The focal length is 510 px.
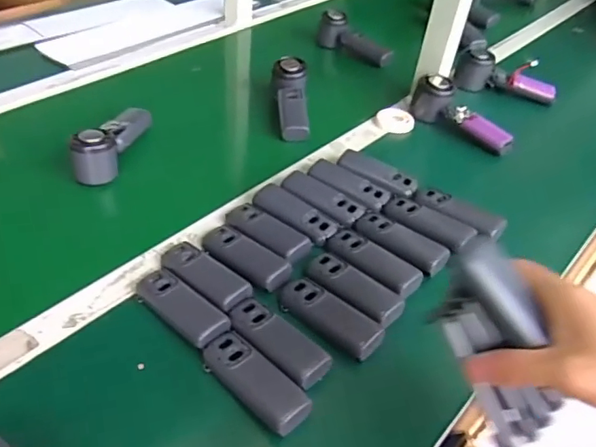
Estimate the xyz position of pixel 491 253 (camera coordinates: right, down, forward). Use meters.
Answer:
(0.127, 0.020, 0.352)

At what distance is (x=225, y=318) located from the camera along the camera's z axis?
0.467 meters

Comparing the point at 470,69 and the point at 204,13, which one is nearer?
the point at 470,69

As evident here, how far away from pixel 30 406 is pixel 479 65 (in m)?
0.817

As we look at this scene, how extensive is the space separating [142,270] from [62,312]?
3.57 inches

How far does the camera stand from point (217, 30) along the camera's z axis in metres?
1.048

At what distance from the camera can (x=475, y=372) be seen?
352 mm

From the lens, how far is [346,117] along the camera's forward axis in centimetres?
105.2

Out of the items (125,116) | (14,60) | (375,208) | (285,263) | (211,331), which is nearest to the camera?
(211,331)

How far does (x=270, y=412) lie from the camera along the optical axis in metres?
0.403

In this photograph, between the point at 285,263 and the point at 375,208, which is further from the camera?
the point at 375,208

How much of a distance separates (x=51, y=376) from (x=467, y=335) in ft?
1.160

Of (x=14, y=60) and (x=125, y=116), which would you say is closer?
(x=125, y=116)

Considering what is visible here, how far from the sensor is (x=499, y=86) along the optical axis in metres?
0.896

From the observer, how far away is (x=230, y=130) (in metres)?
1.182

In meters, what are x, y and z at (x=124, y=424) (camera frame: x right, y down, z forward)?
(-0.165, 0.190, 0.457)

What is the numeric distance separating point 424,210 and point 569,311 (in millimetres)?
298

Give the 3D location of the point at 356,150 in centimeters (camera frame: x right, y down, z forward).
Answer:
(7.8, -10.0, 72.0)

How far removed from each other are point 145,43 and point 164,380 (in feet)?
2.184

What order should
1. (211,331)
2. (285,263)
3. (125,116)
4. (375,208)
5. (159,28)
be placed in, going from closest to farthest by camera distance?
(211,331), (285,263), (375,208), (125,116), (159,28)

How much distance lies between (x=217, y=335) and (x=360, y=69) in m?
0.683

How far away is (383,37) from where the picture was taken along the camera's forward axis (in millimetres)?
1276

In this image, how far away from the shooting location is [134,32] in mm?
972
